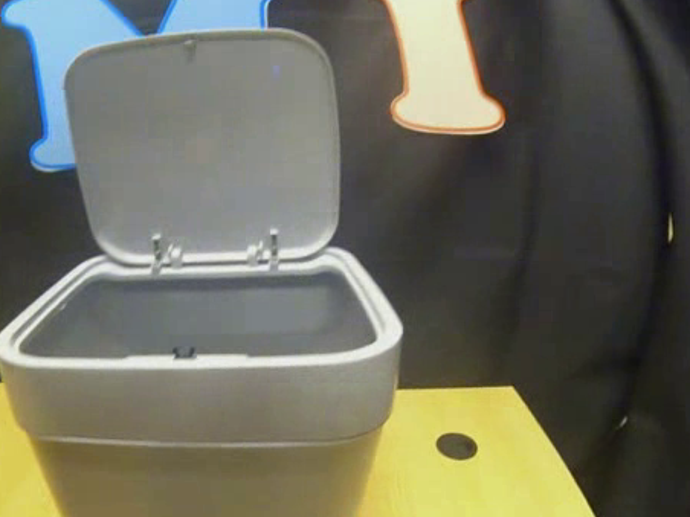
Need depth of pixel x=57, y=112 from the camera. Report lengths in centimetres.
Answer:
approx. 50.7 centimetres
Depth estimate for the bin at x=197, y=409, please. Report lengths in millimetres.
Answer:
approx. 182 millimetres
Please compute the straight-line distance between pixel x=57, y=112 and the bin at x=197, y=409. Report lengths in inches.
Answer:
approx. 20.2 inches
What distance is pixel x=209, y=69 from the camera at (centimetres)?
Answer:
approx. 30.3 centimetres
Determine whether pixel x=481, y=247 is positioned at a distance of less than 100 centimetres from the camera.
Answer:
yes
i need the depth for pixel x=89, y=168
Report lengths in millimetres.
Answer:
approx. 309 millimetres
